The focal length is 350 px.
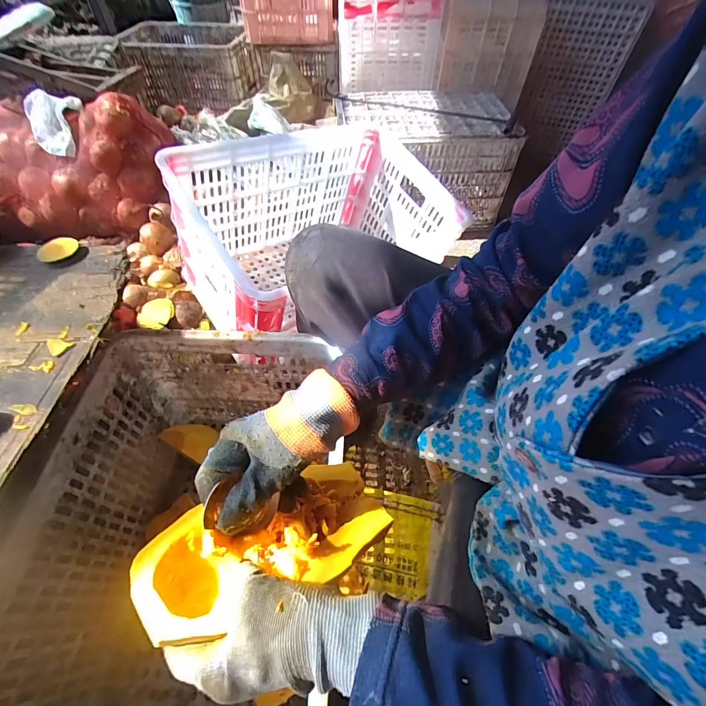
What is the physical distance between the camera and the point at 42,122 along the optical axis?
3.079 feet

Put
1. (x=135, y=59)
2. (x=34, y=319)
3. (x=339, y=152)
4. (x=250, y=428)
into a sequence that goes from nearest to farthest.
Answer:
1. (x=250, y=428)
2. (x=34, y=319)
3. (x=339, y=152)
4. (x=135, y=59)

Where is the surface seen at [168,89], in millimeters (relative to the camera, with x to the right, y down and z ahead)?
(-893, -1276, 1712)

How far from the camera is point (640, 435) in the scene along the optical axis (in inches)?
5.96

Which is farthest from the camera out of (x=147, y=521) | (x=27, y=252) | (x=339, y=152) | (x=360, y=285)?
(x=339, y=152)

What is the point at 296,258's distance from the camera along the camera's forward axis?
0.393 m

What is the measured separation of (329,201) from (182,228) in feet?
1.417

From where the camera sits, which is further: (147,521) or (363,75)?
(363,75)

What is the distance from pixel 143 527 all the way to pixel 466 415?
0.588 m

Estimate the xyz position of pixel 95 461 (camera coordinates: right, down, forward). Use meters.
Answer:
(-0.352, 0.148, 0.483)

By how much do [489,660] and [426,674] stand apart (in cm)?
3.9

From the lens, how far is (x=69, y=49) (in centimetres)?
116.4

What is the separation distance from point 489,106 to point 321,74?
1.779 metres

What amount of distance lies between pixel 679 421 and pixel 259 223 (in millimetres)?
884

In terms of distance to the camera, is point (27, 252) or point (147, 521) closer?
point (27, 252)

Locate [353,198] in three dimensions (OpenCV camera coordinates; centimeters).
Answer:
(0.2, -43.9, 100.7)

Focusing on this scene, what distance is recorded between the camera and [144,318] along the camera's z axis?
2.747 feet

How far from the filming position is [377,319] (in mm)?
333

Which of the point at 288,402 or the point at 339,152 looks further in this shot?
the point at 339,152

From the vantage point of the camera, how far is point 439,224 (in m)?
0.807

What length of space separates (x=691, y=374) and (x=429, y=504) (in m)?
0.596

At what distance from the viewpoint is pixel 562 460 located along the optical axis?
15.5 cm

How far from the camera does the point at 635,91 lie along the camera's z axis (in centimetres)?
19.0
